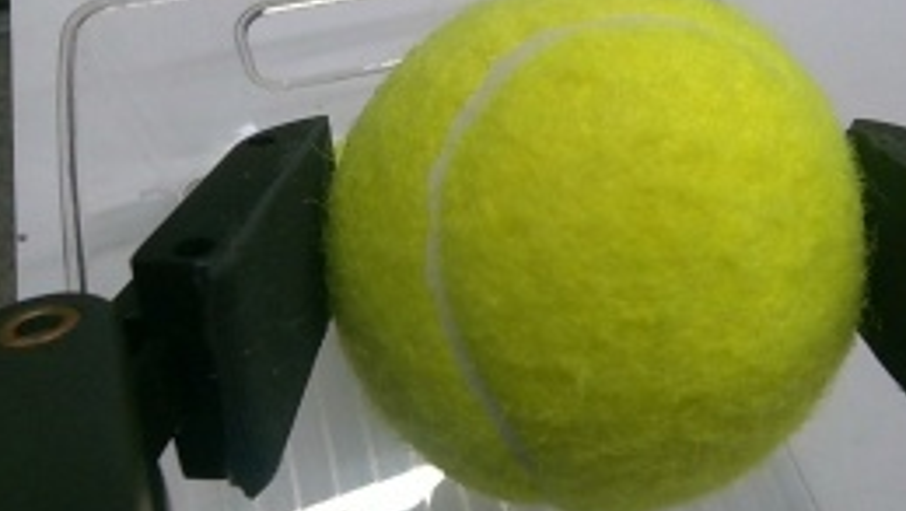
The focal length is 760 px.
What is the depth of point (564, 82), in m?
0.084
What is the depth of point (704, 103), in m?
0.084
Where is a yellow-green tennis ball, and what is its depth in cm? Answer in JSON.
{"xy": [596, 211], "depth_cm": 8.0}
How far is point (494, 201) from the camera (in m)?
0.082
